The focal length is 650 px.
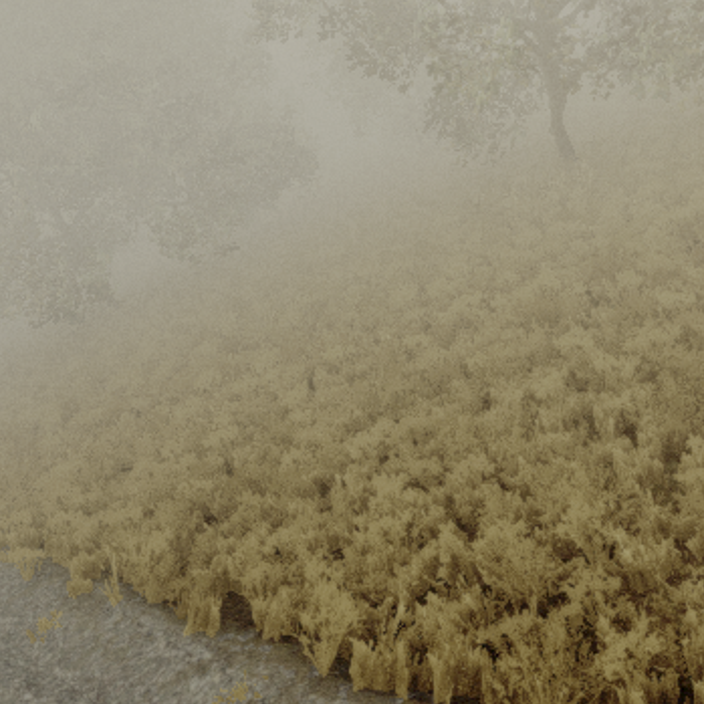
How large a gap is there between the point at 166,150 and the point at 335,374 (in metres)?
18.5

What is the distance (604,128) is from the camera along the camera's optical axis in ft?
72.3

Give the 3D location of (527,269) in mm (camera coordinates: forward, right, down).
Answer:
(12244, 3331, -1578)

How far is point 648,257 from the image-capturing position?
960cm

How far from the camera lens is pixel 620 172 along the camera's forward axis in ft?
50.0

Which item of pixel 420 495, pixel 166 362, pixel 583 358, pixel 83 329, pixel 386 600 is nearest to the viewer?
pixel 386 600

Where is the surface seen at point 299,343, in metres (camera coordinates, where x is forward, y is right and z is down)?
(14.19, -1.16, -0.19)

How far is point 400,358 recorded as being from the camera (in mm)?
10657

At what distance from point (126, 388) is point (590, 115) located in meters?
20.5

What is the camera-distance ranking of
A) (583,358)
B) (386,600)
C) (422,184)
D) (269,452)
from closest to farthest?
(386,600) → (583,358) → (269,452) → (422,184)

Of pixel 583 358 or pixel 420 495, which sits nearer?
pixel 420 495

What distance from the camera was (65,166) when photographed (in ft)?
84.5

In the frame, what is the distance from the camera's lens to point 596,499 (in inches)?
226

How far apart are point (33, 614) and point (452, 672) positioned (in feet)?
18.0

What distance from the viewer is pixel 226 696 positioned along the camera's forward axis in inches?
210

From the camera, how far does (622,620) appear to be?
512cm

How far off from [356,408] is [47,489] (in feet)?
18.7

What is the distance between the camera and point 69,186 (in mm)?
27779

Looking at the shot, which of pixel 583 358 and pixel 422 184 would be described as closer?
pixel 583 358

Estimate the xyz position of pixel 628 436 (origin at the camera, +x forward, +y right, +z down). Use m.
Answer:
(7.14, 3.05, 0.93)

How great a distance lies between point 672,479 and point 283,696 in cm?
411

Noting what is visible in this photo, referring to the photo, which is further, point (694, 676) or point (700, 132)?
point (700, 132)

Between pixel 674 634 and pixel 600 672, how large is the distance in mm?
814
